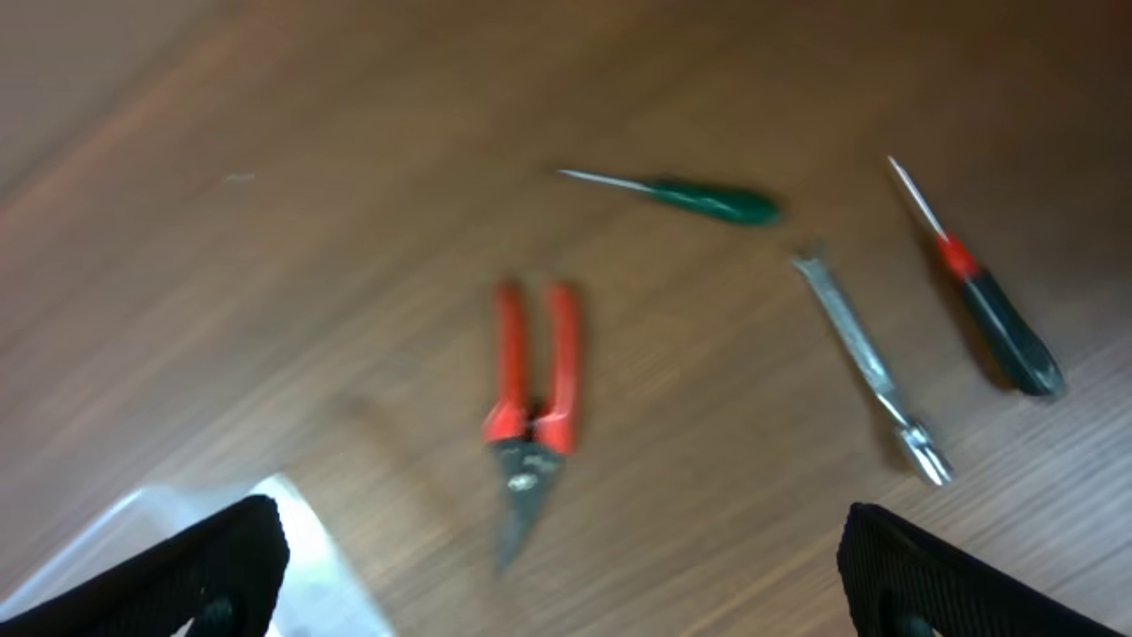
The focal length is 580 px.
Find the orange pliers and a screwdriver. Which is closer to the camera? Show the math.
Orange pliers: at (527, 432), depth ≈ 33.6 cm
Screwdriver: at (1028, 363), depth ≈ 30.0 cm
Compare the depths: 30.0 < 33.6
Closer: screwdriver
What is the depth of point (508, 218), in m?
0.358
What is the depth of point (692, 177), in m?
0.344
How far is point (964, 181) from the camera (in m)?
0.322
